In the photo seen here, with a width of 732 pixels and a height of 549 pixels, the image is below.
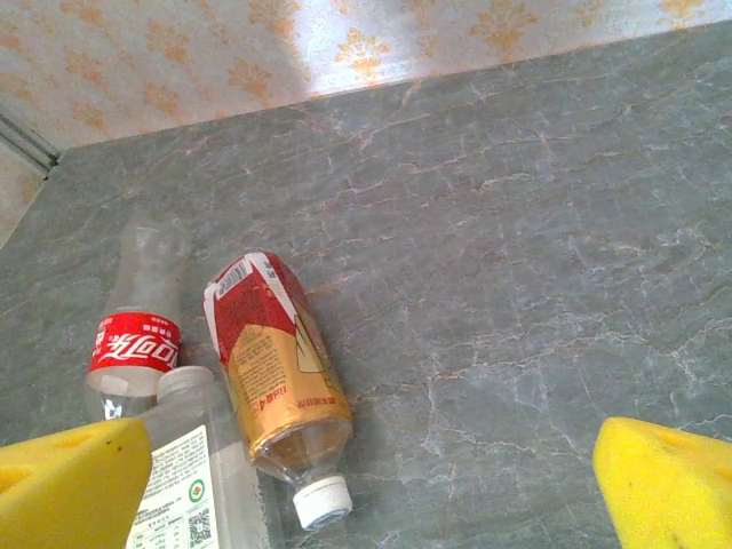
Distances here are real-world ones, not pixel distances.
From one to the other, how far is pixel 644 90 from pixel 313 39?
1.027ft

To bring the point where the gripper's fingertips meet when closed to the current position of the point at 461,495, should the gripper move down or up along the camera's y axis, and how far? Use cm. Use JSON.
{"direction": "down", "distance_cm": 9.5}

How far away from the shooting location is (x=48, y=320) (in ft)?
1.56

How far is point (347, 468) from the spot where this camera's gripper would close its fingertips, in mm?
216

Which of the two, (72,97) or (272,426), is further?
(72,97)

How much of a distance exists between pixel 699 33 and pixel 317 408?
0.43m

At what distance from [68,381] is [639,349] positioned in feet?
1.56

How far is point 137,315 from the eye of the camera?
35.0cm

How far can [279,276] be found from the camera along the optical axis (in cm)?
31.6

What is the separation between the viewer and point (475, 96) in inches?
16.74

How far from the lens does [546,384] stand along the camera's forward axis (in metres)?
0.27

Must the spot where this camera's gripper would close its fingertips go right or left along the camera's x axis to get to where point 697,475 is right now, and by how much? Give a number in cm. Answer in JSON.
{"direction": "right", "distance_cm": 4.9}

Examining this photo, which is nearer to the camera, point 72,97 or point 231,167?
point 231,167

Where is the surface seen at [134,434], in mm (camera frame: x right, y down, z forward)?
(-47, 33, 89)

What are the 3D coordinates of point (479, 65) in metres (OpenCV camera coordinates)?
(0.110, -0.207, 0.448)

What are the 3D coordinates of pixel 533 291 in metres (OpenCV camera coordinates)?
(0.112, 0.014, 0.306)

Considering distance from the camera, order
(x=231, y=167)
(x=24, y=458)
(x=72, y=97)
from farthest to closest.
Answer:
(x=72, y=97) > (x=231, y=167) > (x=24, y=458)

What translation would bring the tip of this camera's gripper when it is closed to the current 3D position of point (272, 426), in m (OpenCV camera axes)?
(-0.055, 0.052, 0.157)

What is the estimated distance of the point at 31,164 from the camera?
2.309 ft

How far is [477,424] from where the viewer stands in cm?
27.4

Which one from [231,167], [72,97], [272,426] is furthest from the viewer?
[72,97]

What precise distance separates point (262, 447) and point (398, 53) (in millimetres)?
392

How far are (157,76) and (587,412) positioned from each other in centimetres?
57.7

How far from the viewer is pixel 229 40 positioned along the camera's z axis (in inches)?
18.95

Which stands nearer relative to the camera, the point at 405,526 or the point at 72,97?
the point at 405,526

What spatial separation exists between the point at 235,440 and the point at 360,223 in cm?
20.2

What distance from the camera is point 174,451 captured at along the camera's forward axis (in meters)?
0.28
